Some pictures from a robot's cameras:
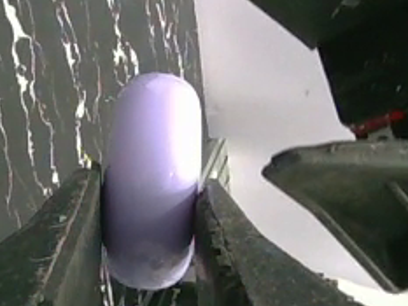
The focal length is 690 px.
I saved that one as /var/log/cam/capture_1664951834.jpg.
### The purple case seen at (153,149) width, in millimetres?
20 mm

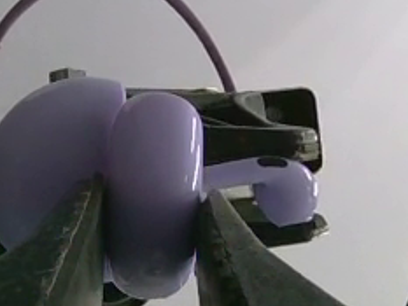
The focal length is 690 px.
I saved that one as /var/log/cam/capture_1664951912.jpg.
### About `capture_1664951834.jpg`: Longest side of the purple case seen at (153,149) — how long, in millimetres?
47 mm

